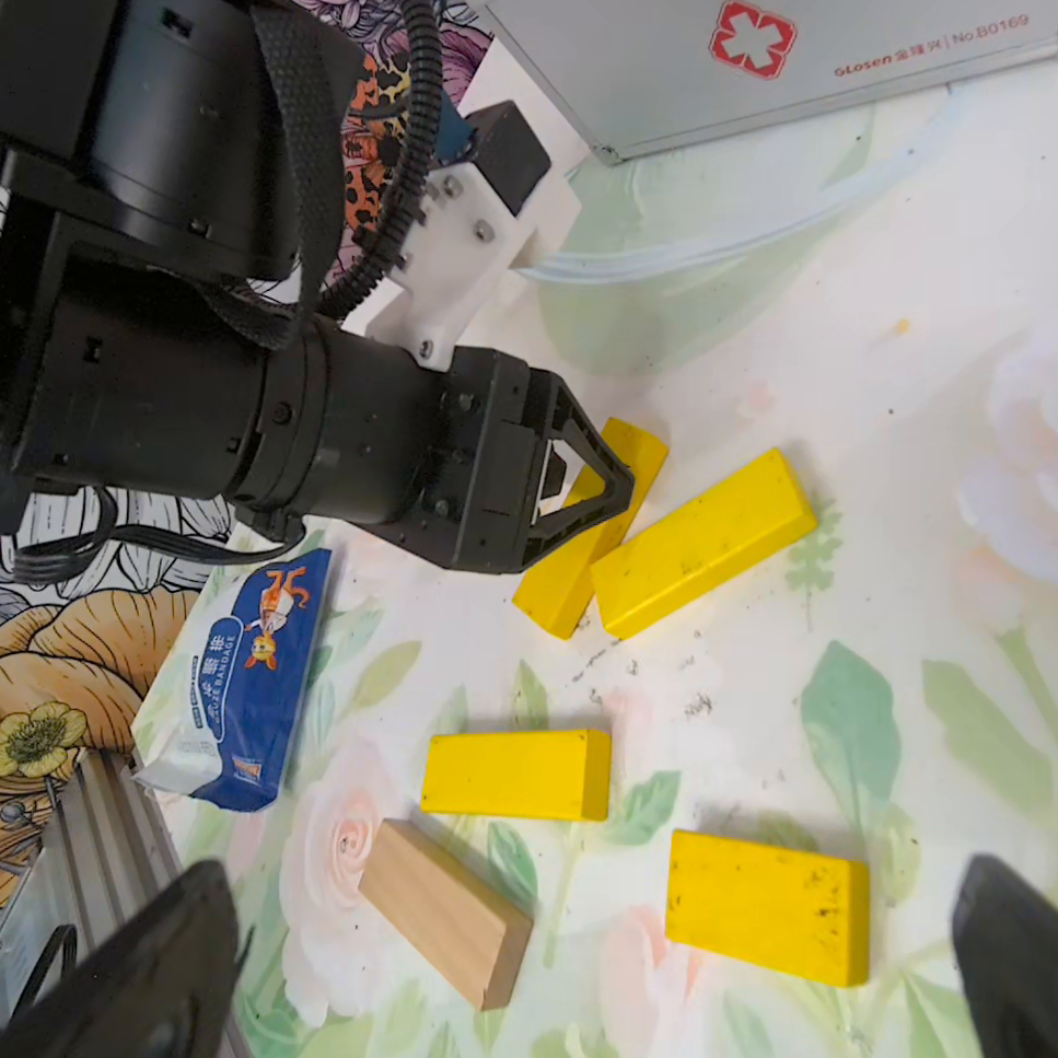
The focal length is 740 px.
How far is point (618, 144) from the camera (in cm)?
42.0
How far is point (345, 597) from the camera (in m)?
0.442
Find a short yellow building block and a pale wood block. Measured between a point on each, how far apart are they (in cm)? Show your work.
Short yellow building block: at (534, 776), depth ~ 29.0 cm
Pale wood block: at (439, 904), depth ~ 29.6 cm
Offset in the image plane ~ 6.4 cm
Depth offset = 29.6 - 29.0 = 0.6 cm
Straight-line distance = sqrt(offset in the image plane**2 + depth offset**2) = sqrt(6.4**2 + 0.6**2) = 6.4 cm
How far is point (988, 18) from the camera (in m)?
0.277
